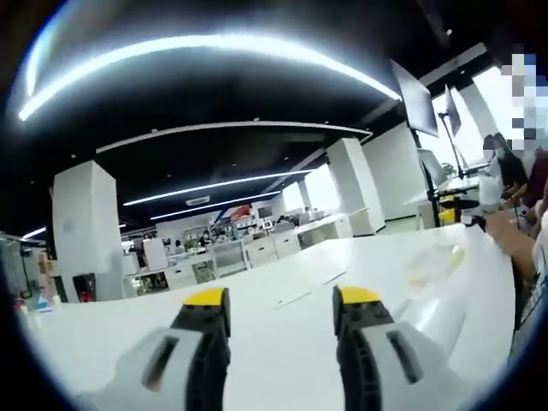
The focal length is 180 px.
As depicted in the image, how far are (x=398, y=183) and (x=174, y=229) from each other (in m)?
6.856

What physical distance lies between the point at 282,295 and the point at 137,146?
10.075 feet

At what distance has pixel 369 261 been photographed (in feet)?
1.933

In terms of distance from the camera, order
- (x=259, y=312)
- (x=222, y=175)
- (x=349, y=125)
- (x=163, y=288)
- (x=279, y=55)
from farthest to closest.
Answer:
(x=222, y=175) → (x=349, y=125) → (x=163, y=288) → (x=279, y=55) → (x=259, y=312)

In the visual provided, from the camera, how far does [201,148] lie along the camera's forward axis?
3.022 metres

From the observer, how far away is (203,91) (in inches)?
71.71

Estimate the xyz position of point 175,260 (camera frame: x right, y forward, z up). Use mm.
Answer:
(-1472, 2206, -809)

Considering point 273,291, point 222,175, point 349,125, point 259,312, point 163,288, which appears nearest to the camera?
point 259,312

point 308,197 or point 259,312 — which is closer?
point 259,312

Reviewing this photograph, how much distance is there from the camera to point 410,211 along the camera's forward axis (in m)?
3.873

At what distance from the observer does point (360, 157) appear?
441.0 cm

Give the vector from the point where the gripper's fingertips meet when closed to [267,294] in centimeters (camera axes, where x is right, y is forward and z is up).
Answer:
(-3.6, 45.5, -26.8)

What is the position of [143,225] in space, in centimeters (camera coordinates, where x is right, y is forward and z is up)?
(-481.9, 509.9, -75.9)

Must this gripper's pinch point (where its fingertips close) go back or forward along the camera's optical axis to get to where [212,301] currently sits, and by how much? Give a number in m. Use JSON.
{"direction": "back", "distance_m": 0.041}

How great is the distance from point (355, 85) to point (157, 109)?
3.132m

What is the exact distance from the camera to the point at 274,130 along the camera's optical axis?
332.3 centimetres

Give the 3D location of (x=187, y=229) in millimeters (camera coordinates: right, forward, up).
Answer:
(-2889, 5163, -808)

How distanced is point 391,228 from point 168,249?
655.1 cm

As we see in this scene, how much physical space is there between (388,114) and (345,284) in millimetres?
4736

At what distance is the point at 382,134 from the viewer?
4.219 m

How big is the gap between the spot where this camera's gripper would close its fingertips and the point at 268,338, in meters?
0.302

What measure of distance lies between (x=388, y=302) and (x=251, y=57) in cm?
235.9

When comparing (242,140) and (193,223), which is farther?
(193,223)

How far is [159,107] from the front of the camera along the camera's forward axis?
172.7cm

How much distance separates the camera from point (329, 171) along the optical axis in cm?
539.6

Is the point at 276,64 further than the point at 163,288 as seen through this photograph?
No

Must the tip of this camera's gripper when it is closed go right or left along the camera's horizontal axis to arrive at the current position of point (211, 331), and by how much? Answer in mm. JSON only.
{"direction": "left", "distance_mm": 27}
